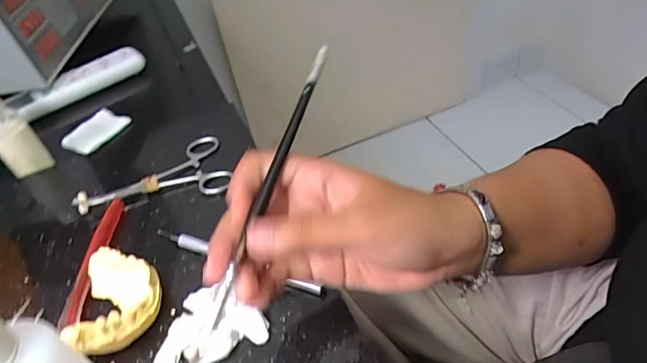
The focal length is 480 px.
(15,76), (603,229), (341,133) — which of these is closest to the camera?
(603,229)

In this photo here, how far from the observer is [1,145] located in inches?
16.21

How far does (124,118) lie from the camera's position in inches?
19.65

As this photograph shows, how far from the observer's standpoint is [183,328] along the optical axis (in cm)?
28.2

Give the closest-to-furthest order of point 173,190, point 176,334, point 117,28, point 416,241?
point 416,241 → point 176,334 → point 173,190 → point 117,28

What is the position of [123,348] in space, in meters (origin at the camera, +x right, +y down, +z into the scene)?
(-0.119, 0.099, 0.283)

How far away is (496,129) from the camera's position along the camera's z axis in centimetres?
172.4

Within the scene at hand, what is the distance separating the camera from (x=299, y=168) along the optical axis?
9.79 inches

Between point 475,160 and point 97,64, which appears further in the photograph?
point 475,160

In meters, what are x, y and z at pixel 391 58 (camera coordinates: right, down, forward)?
(0.205, -0.370, 1.433)

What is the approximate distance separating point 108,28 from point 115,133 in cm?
37.0

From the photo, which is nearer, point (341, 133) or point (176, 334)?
point (176, 334)

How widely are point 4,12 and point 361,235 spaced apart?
1.617ft

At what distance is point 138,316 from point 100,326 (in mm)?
21

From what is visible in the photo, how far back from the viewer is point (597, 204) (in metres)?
0.31

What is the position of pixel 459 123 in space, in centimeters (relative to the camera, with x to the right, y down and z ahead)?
(48.5, -20.7, 169.3)

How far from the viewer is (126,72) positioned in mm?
577

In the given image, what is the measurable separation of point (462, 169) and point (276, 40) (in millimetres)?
924

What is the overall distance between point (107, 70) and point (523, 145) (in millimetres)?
1579

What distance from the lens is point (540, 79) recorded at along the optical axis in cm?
167.0

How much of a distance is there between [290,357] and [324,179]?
0.10 m

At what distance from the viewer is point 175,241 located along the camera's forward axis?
341 millimetres
